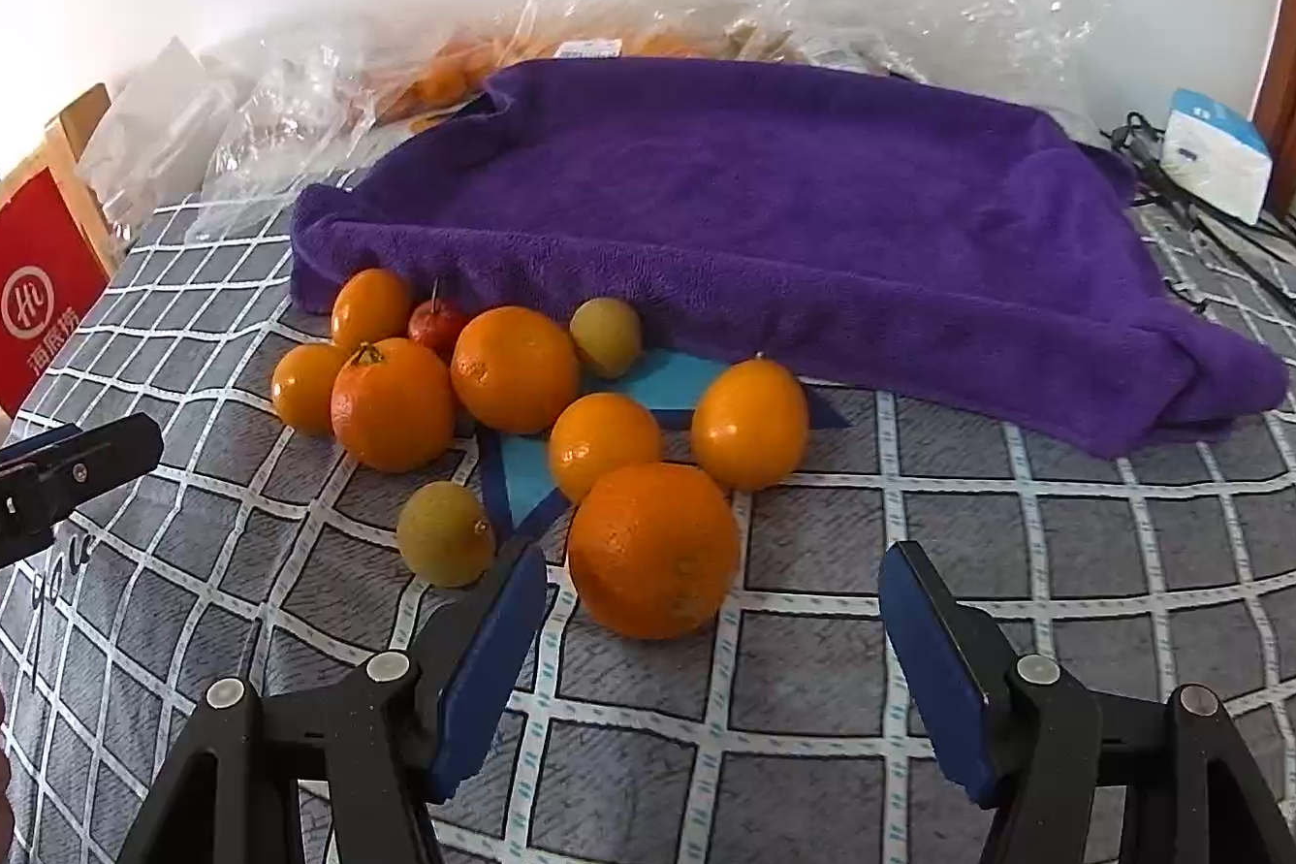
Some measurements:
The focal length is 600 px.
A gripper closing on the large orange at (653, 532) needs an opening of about 4cm.
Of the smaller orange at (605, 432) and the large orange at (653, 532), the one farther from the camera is the smaller orange.
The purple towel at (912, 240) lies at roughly 24cm from the camera.
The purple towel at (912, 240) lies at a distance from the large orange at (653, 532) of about 18cm.
